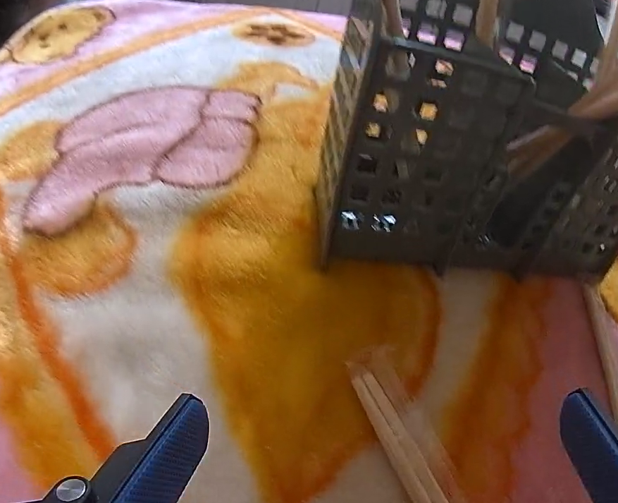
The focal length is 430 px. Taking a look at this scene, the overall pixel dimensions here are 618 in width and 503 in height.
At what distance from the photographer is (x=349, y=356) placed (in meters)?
0.167

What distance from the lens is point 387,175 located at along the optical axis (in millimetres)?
170

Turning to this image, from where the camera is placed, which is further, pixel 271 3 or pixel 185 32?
pixel 271 3

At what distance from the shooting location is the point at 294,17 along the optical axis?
19.75 inches

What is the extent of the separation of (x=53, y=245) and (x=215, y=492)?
0.138 metres

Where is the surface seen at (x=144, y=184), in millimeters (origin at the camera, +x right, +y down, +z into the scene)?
(-90, -37, 224)

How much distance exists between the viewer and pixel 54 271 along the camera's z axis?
0.175m

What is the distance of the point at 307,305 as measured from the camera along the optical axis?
18.3 cm

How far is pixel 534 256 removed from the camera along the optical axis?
0.204 m

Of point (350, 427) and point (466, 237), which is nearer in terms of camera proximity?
point (350, 427)

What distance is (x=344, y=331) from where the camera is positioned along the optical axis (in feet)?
0.576

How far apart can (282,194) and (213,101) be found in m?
0.117

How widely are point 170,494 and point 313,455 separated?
0.211 ft

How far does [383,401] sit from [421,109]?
108mm

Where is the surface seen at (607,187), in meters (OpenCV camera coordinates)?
(0.143, -0.034, 0.175)

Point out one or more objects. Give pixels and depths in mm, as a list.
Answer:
- pink cartoon blanket (27, 271): 173 mm
- dark green slotted utensil holder (492, 165): 164 mm

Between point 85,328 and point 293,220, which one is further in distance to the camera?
point 293,220

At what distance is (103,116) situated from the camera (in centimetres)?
27.2
